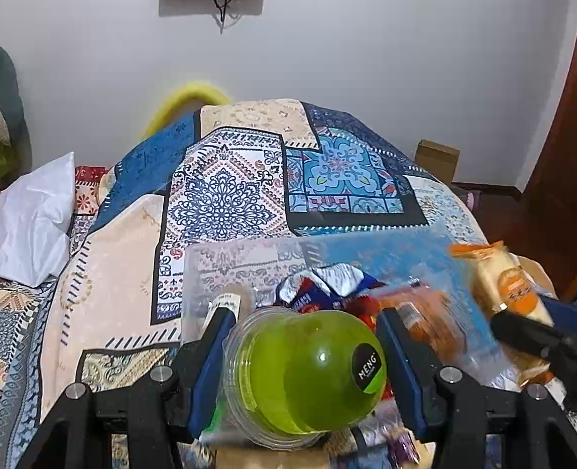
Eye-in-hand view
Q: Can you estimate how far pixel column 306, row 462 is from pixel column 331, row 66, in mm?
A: Between pixel column 331, row 66 and pixel column 306, row 462, the distance is 1348 mm.
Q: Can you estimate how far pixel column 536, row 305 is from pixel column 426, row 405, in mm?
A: Between pixel column 426, row 405 and pixel column 536, row 305, the distance is 127 mm.
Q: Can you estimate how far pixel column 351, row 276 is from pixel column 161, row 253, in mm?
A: Between pixel column 161, row 253 and pixel column 351, row 276, the distance is 221 mm.
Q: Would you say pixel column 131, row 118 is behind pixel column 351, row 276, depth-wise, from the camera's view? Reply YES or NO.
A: YES.
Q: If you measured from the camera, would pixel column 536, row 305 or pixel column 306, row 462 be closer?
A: In this photo, of pixel column 536, row 305 and pixel column 306, row 462, the one closer to the camera is pixel column 536, row 305.
